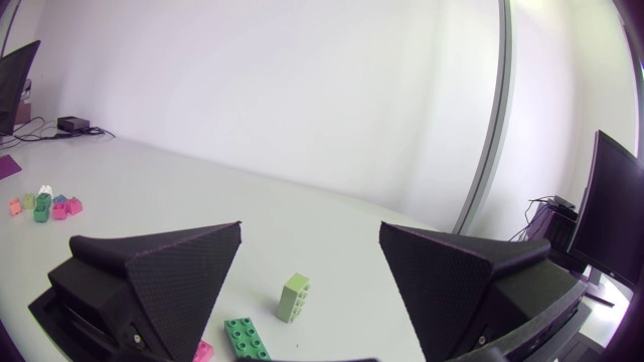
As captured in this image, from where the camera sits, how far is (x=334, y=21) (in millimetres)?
672

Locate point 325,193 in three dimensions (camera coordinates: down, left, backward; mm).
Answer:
(83, -41, -778)

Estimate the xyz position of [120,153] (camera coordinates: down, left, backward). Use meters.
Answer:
(-0.057, 0.691, -0.602)

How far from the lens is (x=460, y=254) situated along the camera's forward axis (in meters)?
0.054

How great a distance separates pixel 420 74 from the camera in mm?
716

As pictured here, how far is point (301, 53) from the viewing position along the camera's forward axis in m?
0.702

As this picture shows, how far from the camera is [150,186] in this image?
472 millimetres

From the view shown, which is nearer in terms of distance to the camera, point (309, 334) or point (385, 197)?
point (309, 334)

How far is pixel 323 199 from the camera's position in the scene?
2.332 feet

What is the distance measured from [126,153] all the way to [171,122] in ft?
0.725

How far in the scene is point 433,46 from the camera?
68.7 centimetres

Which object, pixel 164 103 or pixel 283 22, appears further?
pixel 164 103

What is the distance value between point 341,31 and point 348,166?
47.8 centimetres

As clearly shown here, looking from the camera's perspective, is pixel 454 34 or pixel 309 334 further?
pixel 454 34

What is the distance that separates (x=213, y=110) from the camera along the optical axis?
2.449 feet

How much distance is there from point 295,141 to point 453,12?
84.7cm

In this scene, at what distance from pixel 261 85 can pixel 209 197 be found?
1.364 ft
